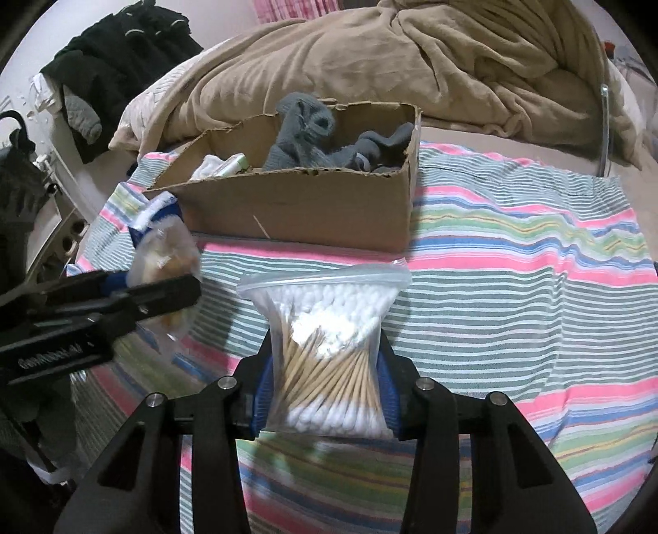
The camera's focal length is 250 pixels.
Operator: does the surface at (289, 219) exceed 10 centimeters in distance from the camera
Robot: Yes.
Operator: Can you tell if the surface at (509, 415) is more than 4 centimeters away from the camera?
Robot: Yes.
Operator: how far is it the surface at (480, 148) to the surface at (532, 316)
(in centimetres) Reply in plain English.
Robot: They're about 28.4 centimeters apart.
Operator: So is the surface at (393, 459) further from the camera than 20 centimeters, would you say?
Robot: No.
